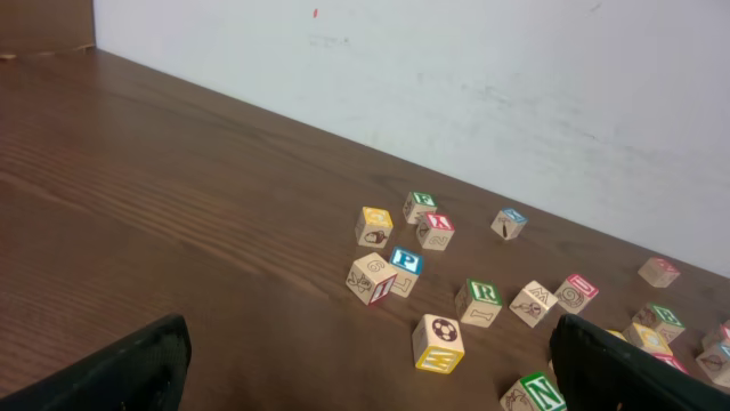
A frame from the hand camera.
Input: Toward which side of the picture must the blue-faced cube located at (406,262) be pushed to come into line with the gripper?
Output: Left
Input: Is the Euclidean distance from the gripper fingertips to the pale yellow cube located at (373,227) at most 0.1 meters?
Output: No
